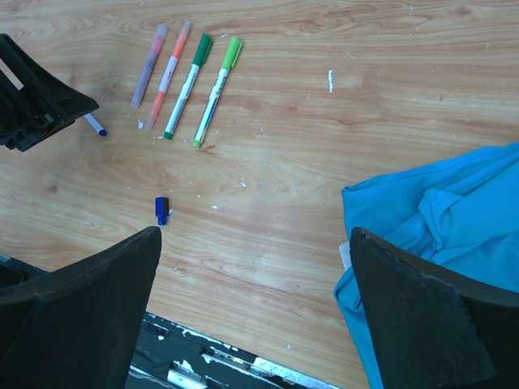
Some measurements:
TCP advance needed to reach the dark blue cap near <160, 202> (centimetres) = 15.3
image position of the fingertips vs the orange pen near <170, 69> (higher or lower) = lower
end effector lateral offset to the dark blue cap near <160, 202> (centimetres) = left by 10.8
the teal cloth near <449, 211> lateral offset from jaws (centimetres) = right by 15.3
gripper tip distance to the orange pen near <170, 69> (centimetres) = 33.5
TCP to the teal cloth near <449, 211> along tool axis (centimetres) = 6.2
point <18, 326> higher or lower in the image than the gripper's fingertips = lower
